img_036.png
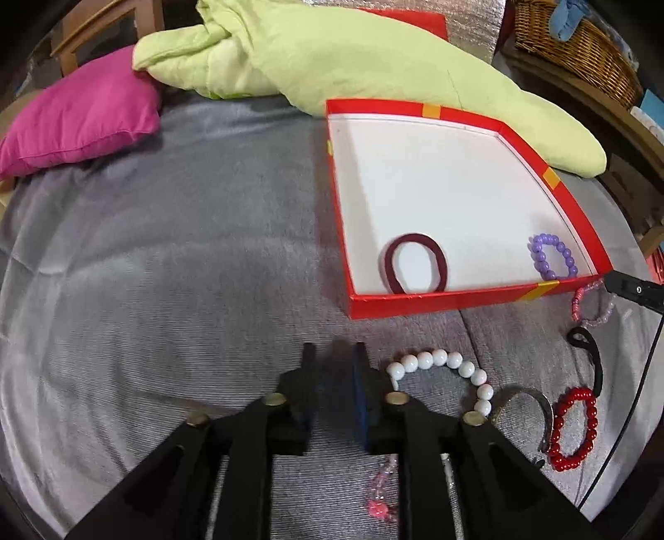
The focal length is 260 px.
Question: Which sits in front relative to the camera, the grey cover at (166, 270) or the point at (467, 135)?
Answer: The grey cover at (166, 270)

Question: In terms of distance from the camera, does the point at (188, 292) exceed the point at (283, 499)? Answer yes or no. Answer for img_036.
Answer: Yes

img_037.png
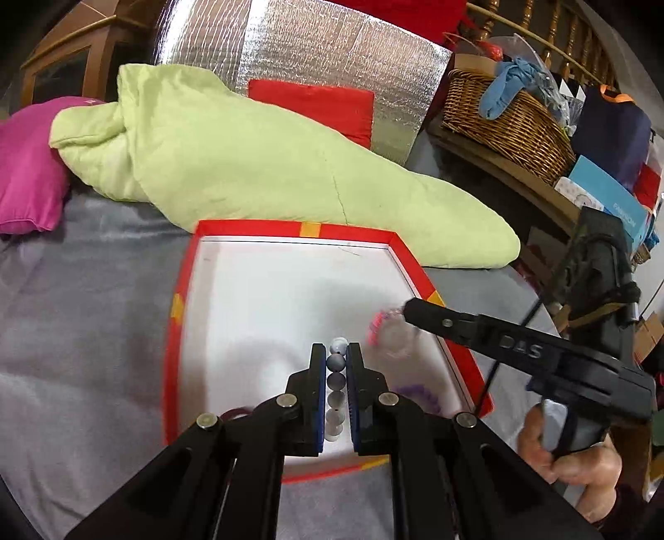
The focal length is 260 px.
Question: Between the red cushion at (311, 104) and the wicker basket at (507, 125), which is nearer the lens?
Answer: The wicker basket

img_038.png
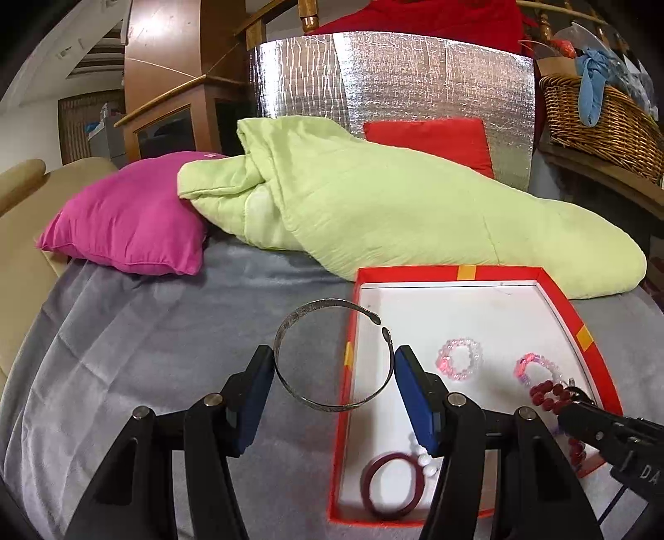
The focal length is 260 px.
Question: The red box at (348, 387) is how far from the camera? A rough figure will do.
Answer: 20 cm

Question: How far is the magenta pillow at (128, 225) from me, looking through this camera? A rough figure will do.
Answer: 31 cm

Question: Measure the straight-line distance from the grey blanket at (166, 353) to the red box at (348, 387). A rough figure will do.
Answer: 22 cm

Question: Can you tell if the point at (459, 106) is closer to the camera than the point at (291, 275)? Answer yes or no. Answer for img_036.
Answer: No

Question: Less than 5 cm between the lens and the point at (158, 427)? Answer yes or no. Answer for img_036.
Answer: No

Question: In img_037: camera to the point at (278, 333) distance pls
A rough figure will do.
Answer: 22 cm

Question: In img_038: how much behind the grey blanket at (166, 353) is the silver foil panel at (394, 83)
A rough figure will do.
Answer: 36 cm

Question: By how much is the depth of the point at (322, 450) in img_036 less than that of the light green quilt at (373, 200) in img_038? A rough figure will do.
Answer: 17 cm

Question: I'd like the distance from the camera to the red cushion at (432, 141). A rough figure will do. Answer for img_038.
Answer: 65 cm

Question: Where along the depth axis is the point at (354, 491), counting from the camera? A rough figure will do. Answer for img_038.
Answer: 14 cm

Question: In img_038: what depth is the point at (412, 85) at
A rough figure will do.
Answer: 61 cm

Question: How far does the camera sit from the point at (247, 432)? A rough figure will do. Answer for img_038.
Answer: 7 cm

